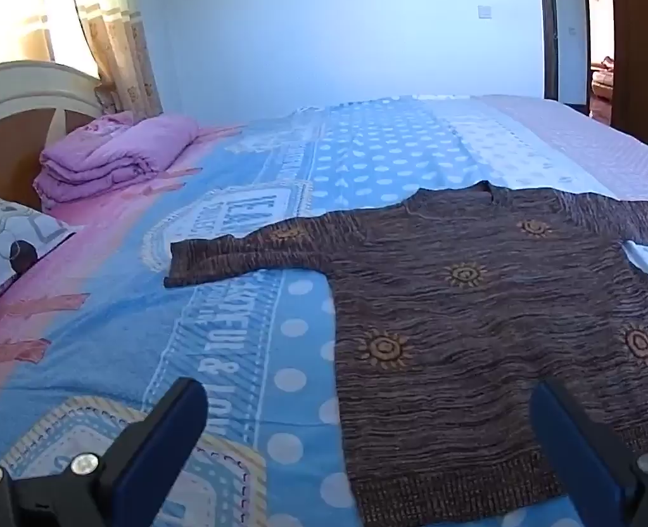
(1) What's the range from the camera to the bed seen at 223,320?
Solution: I'd estimate 17.1in.
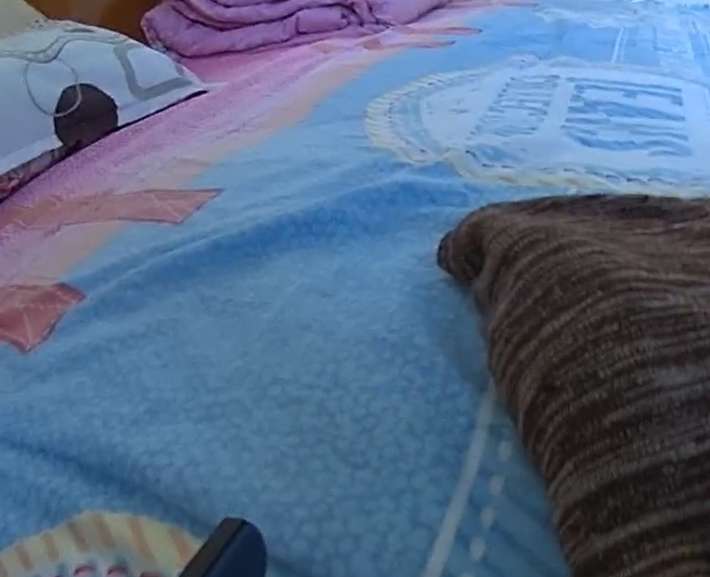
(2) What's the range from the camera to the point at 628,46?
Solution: I'd estimate 23.4in.
